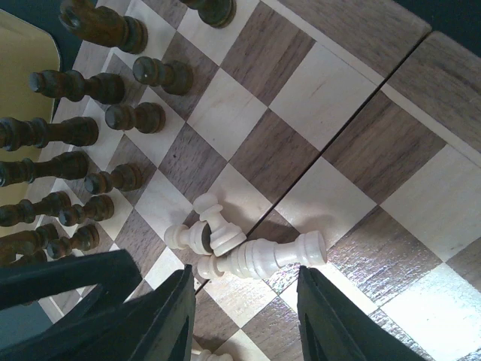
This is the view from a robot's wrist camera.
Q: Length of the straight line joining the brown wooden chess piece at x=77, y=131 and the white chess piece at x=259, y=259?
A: 12.2cm
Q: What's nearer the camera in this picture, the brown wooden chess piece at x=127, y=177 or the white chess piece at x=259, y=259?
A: the white chess piece
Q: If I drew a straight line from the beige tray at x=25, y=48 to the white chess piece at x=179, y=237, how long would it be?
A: 16.5cm
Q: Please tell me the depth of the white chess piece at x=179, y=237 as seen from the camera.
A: 14.2cm
